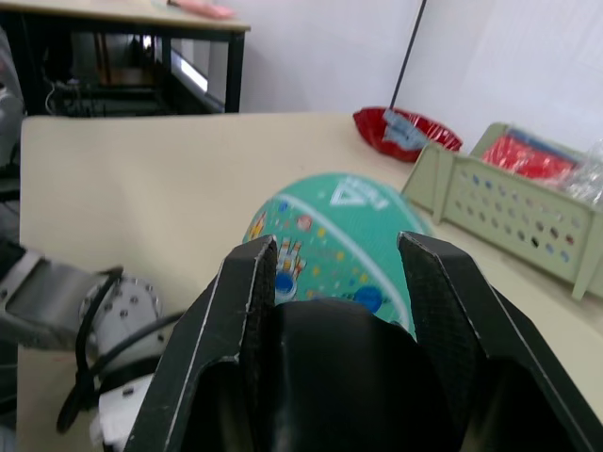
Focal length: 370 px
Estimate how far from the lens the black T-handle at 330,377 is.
66 mm, roughly.
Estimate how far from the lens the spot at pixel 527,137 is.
652 mm, roughly.
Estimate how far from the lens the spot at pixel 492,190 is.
501 mm, roughly.
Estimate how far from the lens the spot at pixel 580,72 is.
699 mm, roughly.
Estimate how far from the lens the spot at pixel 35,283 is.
257 mm, roughly.
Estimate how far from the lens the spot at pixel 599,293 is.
453 mm, roughly.
